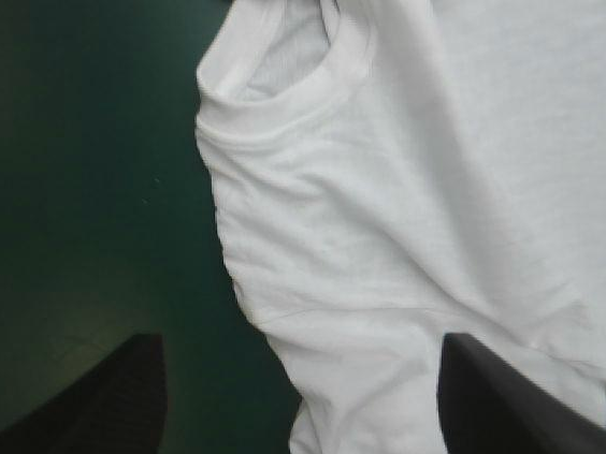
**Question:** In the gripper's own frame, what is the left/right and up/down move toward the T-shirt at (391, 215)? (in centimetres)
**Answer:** 5 right, then 2 down

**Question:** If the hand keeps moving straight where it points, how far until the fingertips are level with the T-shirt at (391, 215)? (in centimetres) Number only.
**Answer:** 17

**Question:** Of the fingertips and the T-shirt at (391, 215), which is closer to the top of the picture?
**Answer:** the T-shirt at (391, 215)

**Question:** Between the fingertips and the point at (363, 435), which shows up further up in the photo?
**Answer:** the fingertips

